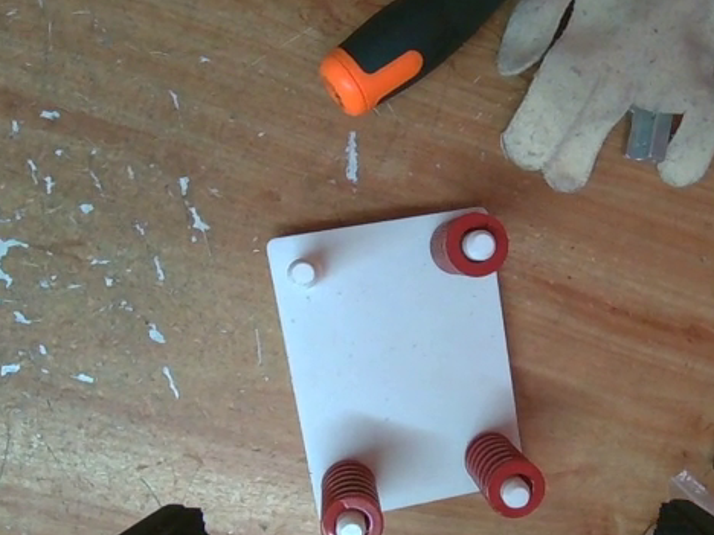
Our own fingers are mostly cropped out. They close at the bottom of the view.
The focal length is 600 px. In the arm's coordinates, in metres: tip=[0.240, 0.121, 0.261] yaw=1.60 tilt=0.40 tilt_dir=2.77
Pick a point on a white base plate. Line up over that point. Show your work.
White base plate: pixel (394, 340)
Spot straight below the gripper: (367, 346)
Gap right in the image ≈ 0.015 m
Gap up in the image ≈ 0.003 m
Image right, in the arm's axes = (cos(yaw), sin(yaw)) = (cos(1.60), sin(1.60)) = (-0.029, 1.000)
Image up, in the arm's axes = (-sin(yaw), cos(yaw)) = (-1.000, -0.029)
Move = gap right * image right + gap up * image up = 0.015 * (-0.029, 1.000) + 0.003 * (-1.000, -0.029) = (-0.003, 0.015) m
Goal = tip + move = (0.240, 0.121) + (-0.003, 0.015) = (0.237, 0.136) m
Distance to move = sqrt((-0.003)^2 + 0.015^2) = 0.015 m
Lined up before moving (within 0.02 m)? 0.015 < 0.02, so yes
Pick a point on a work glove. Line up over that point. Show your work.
Work glove: pixel (641, 25)
Spot straight below the gripper: (367, 346)
Gap right in the image ≈ 0.137 m
Gap up in the image ≈ 0.161 m
Image right, in the arm's axes = (cos(yaw), sin(yaw)) = (cos(1.60), sin(1.60)) = (-0.029, 1.000)
Image up, in the arm's axes = (-sin(yaw), cos(yaw)) = (-1.000, -0.029)
Move = gap right * image right + gap up * image up = 0.137 * (-0.029, 1.000) + 0.161 * (-1.000, -0.029) = (-0.165, 0.132) m
Goal = tip + move = (0.240, 0.121) + (-0.165, 0.132) = (0.075, 0.253) m
Distance to move = sqrt((-0.165)^2 + 0.132^2) = 0.211 m
Lined up before moving (within 0.02 m)? 0.211 >= 0.02, so no
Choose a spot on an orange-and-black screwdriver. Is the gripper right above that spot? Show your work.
Orange-and-black screwdriver: pixel (418, 31)
Spot straight below the gripper: (367, 346)
Gap right in the image ≈ 0.027 m
Gap up in the image ≈ 0.157 m
Image right, in the arm's axes = (cos(yaw), sin(yaw)) = (cos(1.60), sin(1.60)) = (-0.029, 1.000)
Image up, in the arm's axes = (-sin(yaw), cos(yaw)) = (-1.000, -0.029)
Move = gap right * image right + gap up * image up = 0.027 * (-0.029, 1.000) + 0.157 * (-1.000, -0.029) = (-0.158, 0.022) m
Goal = tip + move = (0.240, 0.121) + (-0.158, 0.022) = (0.082, 0.143) m
Distance to move = sqrt((-0.158)^2 + 0.022^2) = 0.160 m
Lined up (within 0.02 m)? 0.160 >= 0.02, so no
